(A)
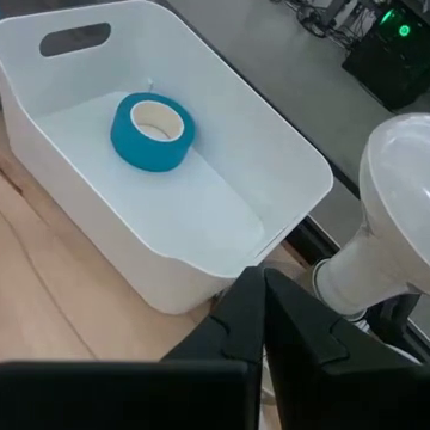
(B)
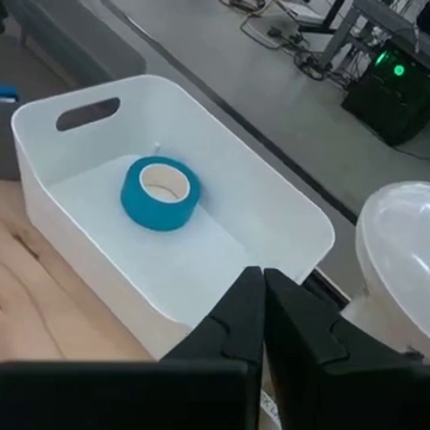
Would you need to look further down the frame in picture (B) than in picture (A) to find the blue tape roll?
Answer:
Yes
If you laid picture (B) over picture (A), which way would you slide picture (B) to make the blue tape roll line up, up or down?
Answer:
Up
